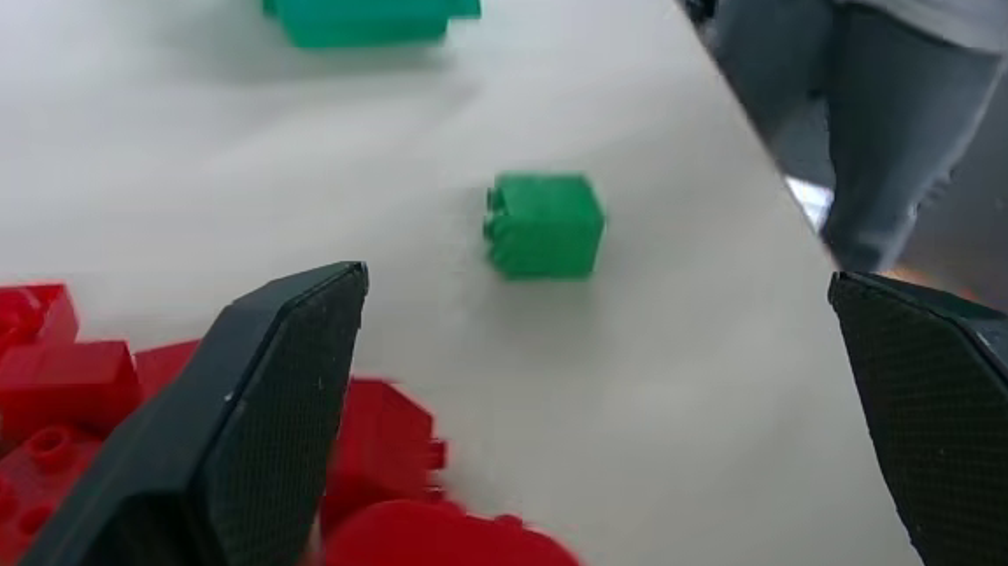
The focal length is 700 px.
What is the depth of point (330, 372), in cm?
8.8
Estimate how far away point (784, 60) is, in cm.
91.4
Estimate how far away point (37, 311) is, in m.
0.20
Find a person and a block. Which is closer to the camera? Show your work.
Person: pixel (901, 18), depth ≈ 81.2 cm
Block: pixel (546, 225), depth ≈ 26.2 cm
Compare the depths: 26.2 < 81.2
Closer: block
